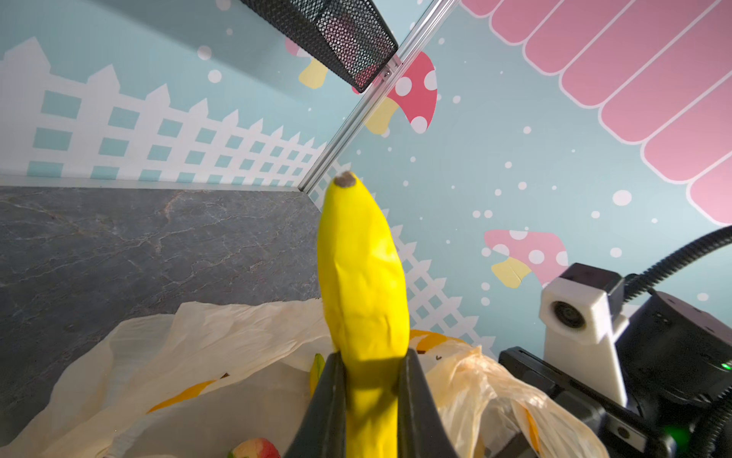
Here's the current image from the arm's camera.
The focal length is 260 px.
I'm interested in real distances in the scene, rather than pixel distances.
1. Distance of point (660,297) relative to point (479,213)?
473 mm
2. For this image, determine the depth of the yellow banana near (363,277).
76 mm
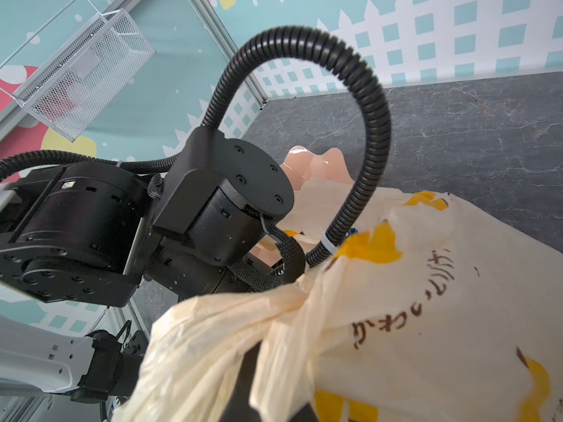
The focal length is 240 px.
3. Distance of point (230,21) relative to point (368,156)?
779 mm
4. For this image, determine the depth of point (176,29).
627 mm
